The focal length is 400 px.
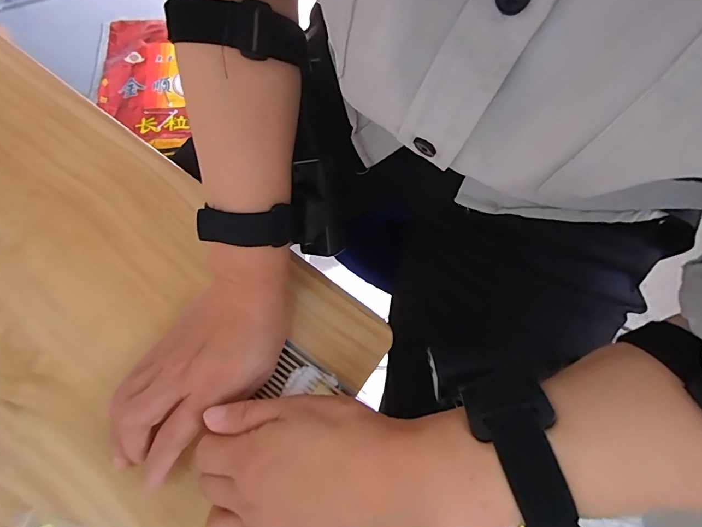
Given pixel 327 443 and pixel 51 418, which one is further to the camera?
pixel 51 418

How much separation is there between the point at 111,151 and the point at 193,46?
0.211 metres

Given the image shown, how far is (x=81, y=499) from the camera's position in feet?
0.836

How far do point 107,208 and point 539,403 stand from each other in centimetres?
34.3

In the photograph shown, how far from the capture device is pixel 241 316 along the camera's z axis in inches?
10.19

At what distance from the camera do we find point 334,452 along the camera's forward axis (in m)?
0.199

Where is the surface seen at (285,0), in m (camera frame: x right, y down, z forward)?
(-0.033, -0.134, 0.194)

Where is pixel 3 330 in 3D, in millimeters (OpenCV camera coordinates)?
(-265, 50, 294)

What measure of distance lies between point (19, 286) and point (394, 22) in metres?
0.342

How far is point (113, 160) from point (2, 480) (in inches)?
9.93

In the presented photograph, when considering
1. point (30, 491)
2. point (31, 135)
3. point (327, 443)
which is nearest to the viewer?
point (327, 443)

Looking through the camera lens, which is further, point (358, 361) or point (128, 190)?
point (128, 190)

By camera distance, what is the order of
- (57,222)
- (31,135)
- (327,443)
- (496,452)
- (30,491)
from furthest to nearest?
(31,135) → (57,222) → (30,491) → (327,443) → (496,452)

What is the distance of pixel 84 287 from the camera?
310 mm

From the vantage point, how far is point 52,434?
0.268 m

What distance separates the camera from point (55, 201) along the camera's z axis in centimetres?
33.6

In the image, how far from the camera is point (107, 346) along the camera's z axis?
0.295m

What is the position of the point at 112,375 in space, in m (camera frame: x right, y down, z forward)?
(-0.171, 0.079, 0.283)

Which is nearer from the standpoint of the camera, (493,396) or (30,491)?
(493,396)

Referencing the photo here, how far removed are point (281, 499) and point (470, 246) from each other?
238 millimetres

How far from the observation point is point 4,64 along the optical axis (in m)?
0.402

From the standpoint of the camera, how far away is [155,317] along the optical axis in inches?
11.71
